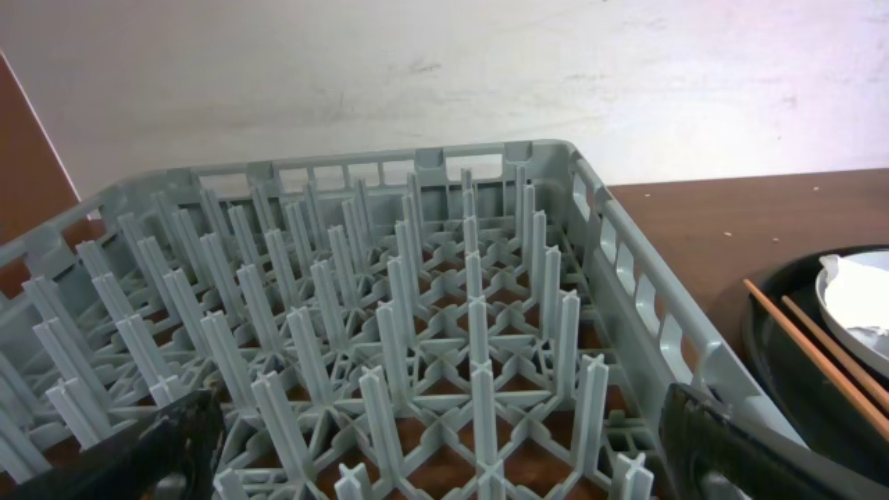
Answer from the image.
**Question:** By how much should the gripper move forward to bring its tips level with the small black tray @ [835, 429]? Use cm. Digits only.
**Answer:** 12.1

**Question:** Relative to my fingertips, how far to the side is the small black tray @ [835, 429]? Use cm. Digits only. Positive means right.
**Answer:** 23.2

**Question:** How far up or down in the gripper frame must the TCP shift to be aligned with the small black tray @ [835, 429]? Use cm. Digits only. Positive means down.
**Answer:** 14.0

